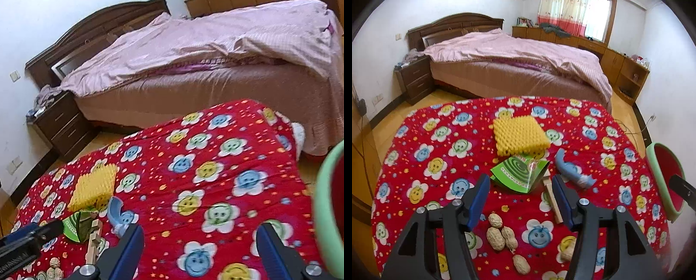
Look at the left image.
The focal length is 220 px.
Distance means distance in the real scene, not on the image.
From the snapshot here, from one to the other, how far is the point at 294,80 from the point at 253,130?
491mm

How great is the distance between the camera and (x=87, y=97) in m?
1.620

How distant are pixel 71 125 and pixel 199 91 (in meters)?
1.337

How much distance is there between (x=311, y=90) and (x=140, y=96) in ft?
2.848

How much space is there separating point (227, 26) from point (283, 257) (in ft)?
4.814

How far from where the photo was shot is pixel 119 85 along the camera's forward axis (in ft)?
4.335

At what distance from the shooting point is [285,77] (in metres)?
0.666

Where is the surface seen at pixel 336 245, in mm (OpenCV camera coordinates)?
(123, 75, 117)

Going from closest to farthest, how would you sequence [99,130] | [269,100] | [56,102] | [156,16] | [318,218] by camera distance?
[318,218] < [269,100] < [56,102] < [99,130] < [156,16]

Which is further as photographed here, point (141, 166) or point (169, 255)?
point (141, 166)

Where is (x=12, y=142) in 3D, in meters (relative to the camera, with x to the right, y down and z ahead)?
(-1.531, -0.036, 1.707)

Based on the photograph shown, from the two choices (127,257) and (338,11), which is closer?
(127,257)

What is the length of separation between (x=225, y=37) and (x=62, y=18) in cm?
194.4

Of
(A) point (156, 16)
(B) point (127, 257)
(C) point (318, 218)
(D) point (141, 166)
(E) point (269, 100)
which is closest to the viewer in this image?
(B) point (127, 257)

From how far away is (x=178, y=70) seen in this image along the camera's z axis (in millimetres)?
1015

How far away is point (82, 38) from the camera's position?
2.077 metres

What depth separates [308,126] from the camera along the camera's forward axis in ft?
2.252

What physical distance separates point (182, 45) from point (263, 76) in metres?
0.565

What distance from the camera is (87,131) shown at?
192.9 centimetres

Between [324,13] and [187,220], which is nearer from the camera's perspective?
[187,220]

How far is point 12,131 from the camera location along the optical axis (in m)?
1.697

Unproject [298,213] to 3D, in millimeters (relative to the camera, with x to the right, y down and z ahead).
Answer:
(118, 67, 174)

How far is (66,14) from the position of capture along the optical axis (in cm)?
191.6
